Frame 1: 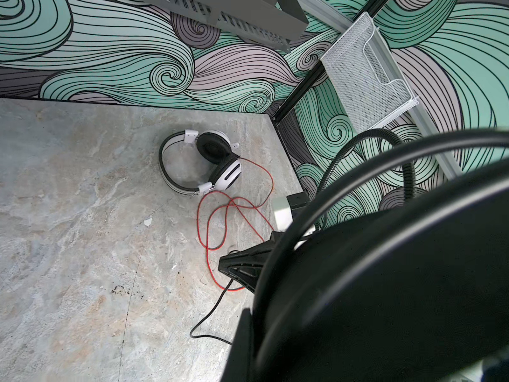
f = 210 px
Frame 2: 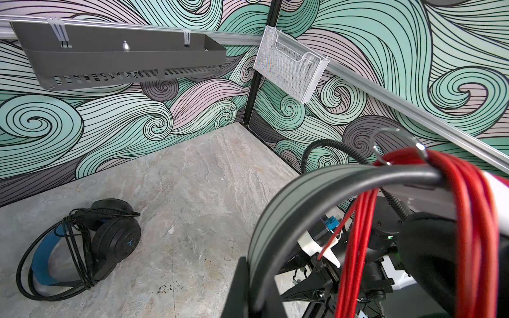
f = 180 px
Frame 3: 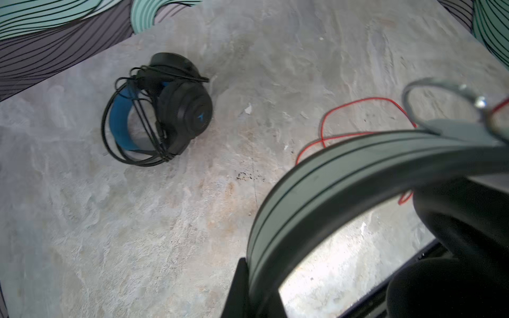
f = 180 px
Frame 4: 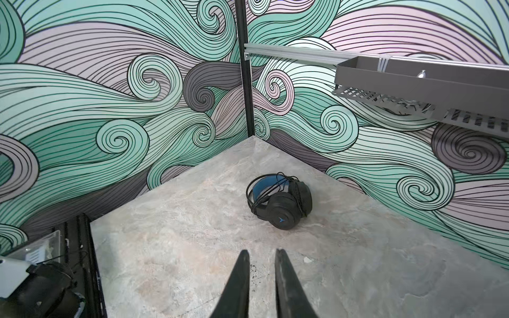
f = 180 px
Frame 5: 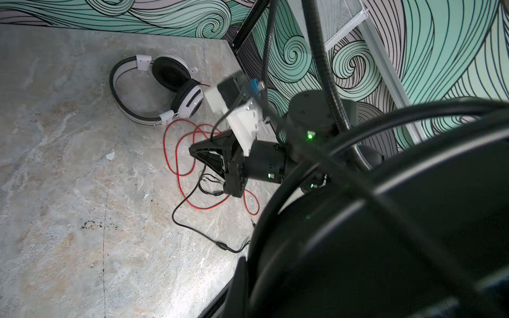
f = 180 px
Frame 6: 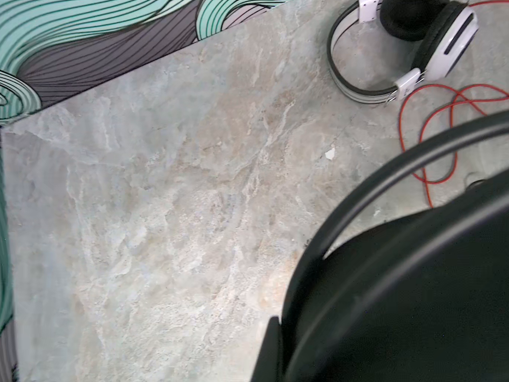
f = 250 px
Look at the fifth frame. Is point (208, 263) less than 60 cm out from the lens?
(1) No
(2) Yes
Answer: (2)
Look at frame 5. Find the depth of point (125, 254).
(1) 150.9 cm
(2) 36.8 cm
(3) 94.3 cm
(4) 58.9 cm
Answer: (2)
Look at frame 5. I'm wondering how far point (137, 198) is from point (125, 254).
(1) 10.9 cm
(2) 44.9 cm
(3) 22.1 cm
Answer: (1)
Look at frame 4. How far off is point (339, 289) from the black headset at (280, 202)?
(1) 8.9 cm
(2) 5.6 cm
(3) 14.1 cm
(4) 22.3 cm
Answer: (4)
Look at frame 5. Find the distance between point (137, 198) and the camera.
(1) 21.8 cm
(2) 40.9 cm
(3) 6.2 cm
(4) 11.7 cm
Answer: (2)
